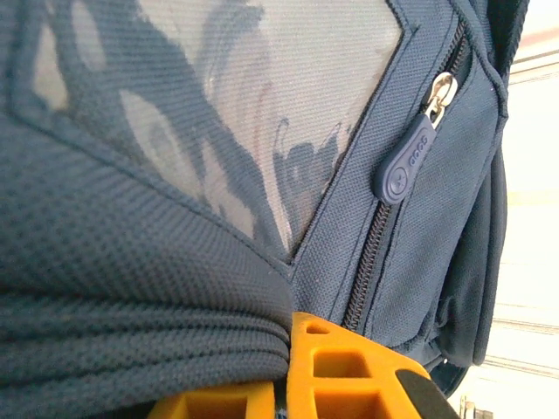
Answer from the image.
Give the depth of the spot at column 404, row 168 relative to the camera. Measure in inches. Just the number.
4.3
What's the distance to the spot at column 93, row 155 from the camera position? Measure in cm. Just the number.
4.7
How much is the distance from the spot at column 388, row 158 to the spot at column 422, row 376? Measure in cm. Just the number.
6.4
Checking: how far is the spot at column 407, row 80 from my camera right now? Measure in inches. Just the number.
4.1
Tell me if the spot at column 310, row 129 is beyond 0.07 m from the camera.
Yep
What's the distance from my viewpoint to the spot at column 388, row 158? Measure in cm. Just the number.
10.5
